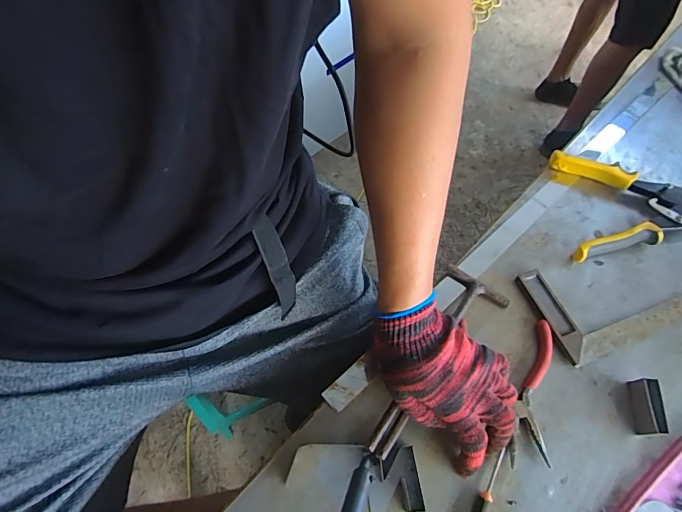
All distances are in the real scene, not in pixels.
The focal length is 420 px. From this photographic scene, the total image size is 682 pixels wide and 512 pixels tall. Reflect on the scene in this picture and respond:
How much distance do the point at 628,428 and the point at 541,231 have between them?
23.3 cm

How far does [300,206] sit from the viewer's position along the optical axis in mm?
436

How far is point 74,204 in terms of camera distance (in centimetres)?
25.5

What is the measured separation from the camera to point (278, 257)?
0.410 m

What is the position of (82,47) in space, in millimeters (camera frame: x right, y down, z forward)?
(-115, -93, 185)

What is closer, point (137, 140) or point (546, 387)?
point (137, 140)

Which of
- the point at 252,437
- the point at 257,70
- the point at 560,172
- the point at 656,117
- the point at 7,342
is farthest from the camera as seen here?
the point at 252,437

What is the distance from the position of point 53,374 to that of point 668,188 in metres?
0.733

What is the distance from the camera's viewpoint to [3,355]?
14.73 inches

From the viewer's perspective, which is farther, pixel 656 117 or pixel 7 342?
pixel 656 117

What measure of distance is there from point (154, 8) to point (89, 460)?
0.419m

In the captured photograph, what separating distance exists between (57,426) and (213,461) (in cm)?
78.2

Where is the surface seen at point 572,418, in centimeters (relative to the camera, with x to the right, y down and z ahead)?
(23.4, 16.5, 42.9)

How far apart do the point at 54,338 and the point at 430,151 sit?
0.367 metres

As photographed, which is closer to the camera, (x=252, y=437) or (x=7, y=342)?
(x=7, y=342)

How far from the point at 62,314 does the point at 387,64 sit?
0.352 metres

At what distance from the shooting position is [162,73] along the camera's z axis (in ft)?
0.662

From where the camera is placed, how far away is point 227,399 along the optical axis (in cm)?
114.8

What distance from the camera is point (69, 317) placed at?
0.376 m

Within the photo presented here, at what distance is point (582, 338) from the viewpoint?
45.9cm

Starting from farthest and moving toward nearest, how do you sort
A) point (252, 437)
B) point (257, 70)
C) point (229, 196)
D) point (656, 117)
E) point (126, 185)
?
point (252, 437) > point (656, 117) > point (229, 196) > point (126, 185) > point (257, 70)

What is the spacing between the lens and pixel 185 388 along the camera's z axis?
426 mm

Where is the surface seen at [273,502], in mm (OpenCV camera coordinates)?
(-63, 226, 384)
